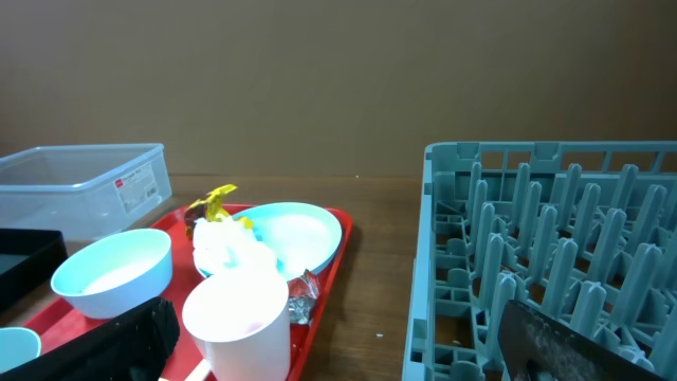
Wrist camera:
Input: What's the left-right separation from the fingertips to the bowl located at (116,274), in cm?
Output: Left 26.7 cm.
Input: How far forward along the approach axis does the bowl located at (116,274) sit relative to the gripper's fingertips, in cm?
Output: Roughly 26.0 cm.
